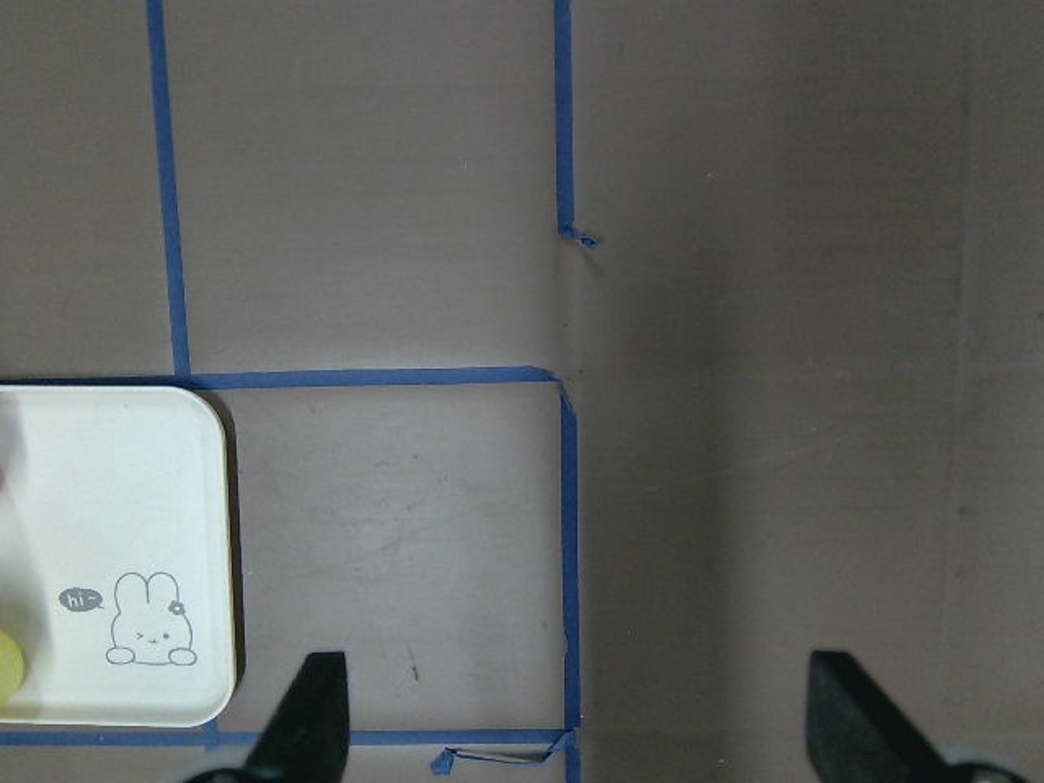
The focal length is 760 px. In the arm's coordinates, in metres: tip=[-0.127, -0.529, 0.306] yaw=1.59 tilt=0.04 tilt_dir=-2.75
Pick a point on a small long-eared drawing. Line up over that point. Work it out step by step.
Small long-eared drawing: pixel (150, 627)
Where the gripper would land: (557, 447)
Gap right in the image ≈ -0.265 m
Gap up in the image ≈ -0.114 m
Image right, in the arm's axes = (cos(yaw), sin(yaw)) = (cos(1.59), sin(1.59)) = (-0.019, 1.000)
Image up, in the arm's axes = (-sin(yaw), cos(yaw)) = (-1.000, -0.019)
Move = gap right * image right + gap up * image up = -0.265 * (-0.019, 1.000) + (-0.114) * (-1.000, -0.019) = (0.119, -0.263) m
Target = tip + move = (-0.127, -0.529) + (0.119, -0.263) = (-0.008, -0.792) m
Distance to move = sqrt(0.119^2 + (-0.263)^2) = 0.289 m
Already lined up (within 0.02 m)? 0.289 >= 0.02, so no
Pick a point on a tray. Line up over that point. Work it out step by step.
Tray: pixel (115, 480)
Where the gripper would land: (557, 447)
Gap right in the image ≈ -0.280 m
Gap up in the image ≈ -0.017 m
Image right, in the arm's axes = (cos(yaw), sin(yaw)) = (cos(1.59), sin(1.59)) = (-0.019, 1.000)
Image up, in the arm's axes = (-sin(yaw), cos(yaw)) = (-1.000, -0.019)
Move = gap right * image right + gap up * image up = -0.280 * (-0.019, 1.000) + (-0.017) * (-1.000, -0.019) = (0.022, -0.280) m
Target = tip + move = (-0.127, -0.529) + (0.022, -0.280) = (-0.105, -0.809) m
Distance to move = sqrt(0.022^2 + (-0.280)^2) = 0.281 m
Already lined up (within 0.02 m)? 0.281 >= 0.02, so no
